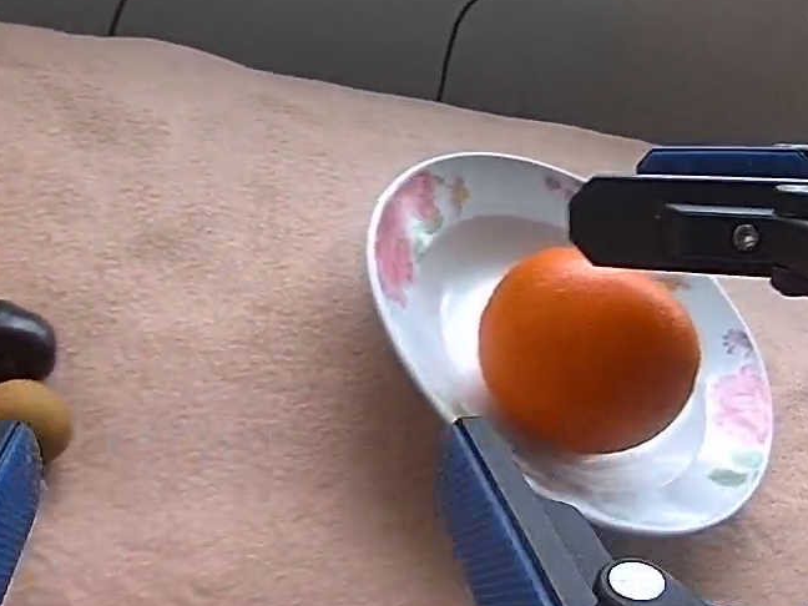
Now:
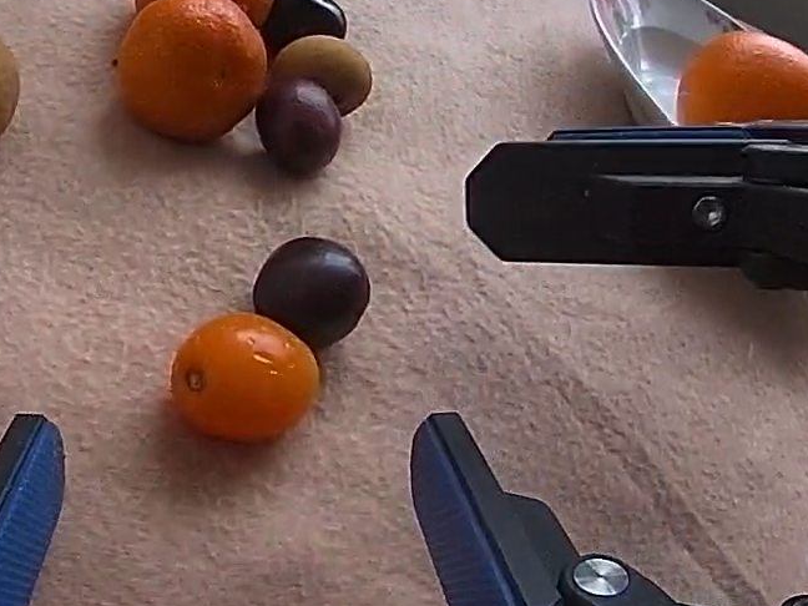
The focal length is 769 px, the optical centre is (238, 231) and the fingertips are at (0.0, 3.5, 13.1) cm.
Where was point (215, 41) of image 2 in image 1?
out of view
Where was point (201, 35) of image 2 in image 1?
out of view
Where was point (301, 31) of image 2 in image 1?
[4, 366]
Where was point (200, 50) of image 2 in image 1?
out of view
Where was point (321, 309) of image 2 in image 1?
out of view
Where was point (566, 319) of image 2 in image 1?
out of view
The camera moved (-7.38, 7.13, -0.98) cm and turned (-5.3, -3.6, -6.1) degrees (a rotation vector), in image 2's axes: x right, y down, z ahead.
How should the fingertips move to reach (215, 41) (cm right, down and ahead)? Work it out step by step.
In image 1: out of view, so can't triangulate
Depth ≈ 17.7 cm
Right of the camera = (x - centre x) × depth / focal length = (215 - 238) × 17.7 / 769 = -0.5 cm
Down from the camera = (y - centre y) × depth / focal length = (41 - 231) × 17.7 / 769 = -4.4 cm
Offset = (right, down, depth) - fingertips = (-0.5, -4.4, 17.7) - (0.0, 3.5, 13.1) = (-0.5, -7.9, 4.6) cm
Is that point where the fingertips would close? no
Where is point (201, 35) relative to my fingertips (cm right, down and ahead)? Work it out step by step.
In image 1: out of view, so can't triangulate
Depth ≈ 17.6 cm
Right of the camera = (x - centre x) × depth / focal length = (201 - 238) × 17.6 / 769 = -0.8 cm
Down from the camera = (y - centre y) × depth / focal length = (35 - 231) × 17.6 / 769 = -4.5 cm
Offset = (right, down, depth) - fingertips = (-0.8, -4.5, 17.6) - (0.0, 3.5, 13.1) = (-0.8, -8.0, 4.5) cm
Is that point where the fingertips would close? no
